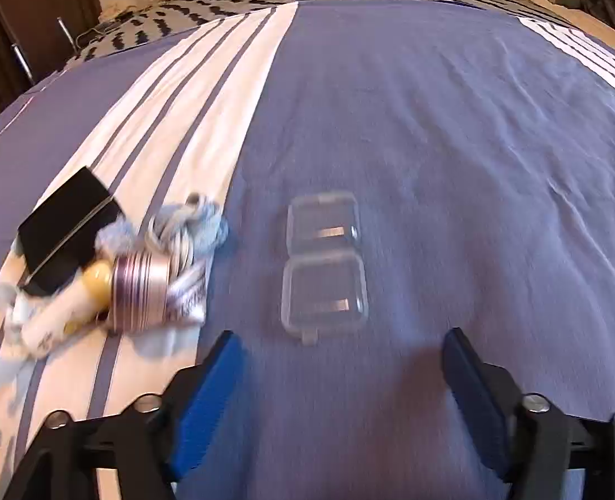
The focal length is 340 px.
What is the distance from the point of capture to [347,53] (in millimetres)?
317

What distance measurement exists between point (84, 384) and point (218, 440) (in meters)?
0.074

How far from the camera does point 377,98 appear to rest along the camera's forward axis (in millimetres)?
241

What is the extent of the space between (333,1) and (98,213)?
2.015ft

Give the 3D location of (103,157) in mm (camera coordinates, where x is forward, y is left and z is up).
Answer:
(255, 181, 80)

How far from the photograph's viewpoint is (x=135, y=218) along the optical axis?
18.8 cm

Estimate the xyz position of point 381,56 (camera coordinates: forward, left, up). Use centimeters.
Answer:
(30.3, -7.1, 19.6)

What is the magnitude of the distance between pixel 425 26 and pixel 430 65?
17.2 centimetres

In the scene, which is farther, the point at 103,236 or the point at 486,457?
the point at 103,236

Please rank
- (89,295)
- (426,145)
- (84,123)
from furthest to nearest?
(84,123), (426,145), (89,295)

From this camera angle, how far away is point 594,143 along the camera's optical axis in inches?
7.79

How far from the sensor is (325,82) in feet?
0.880

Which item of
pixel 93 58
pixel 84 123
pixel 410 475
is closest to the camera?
pixel 410 475

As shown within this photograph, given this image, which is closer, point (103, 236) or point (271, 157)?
point (103, 236)

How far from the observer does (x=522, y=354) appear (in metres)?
0.103

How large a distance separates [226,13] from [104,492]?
2.827 ft

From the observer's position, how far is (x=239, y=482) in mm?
93

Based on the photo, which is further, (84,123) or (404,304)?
(84,123)

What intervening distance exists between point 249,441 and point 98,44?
1.123 metres

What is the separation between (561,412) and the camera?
5.7 cm

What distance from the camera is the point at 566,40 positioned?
16.40 inches

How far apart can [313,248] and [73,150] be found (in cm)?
29.5

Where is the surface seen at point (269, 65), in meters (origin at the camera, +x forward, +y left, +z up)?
(0.315, 0.042, 0.188)
